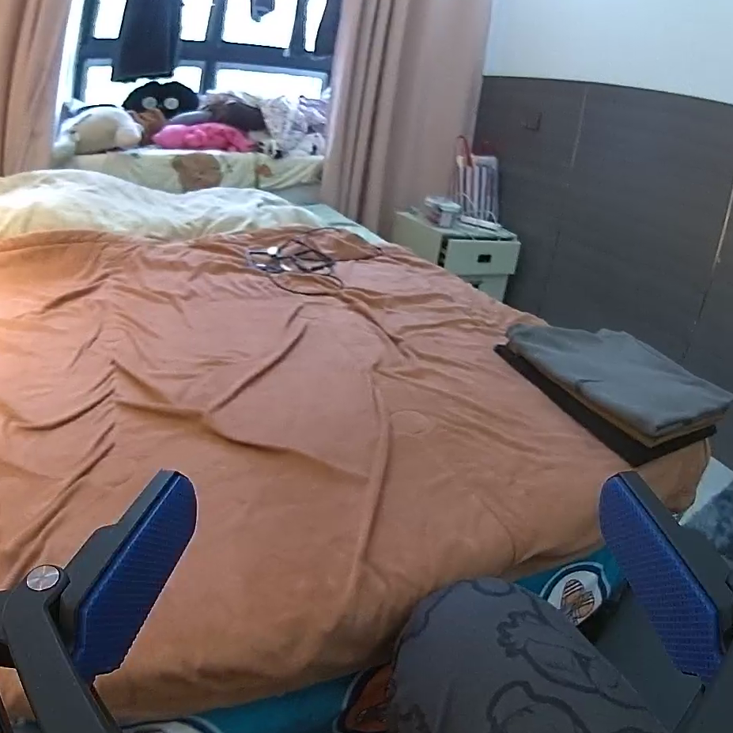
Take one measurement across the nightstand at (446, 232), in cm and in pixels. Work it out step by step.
Physical span ≈ 52.0 cm
Opposite edges: (407, 211), (514, 271)
Span in the image = √((514 - 407)² + (271 - 211)²) = 123 px
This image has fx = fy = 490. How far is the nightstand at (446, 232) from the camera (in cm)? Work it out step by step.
Distance = focal length × physical span / span in the image = 490 × 52.0 / 123 = 207.2 cm
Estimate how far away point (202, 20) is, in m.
2.057
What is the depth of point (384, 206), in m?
2.069
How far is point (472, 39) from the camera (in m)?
1.920
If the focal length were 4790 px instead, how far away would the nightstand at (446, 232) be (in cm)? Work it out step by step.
Distance = focal length × physical span / span in the image = 4790 × 52.0 / 123 = 2025.0 cm
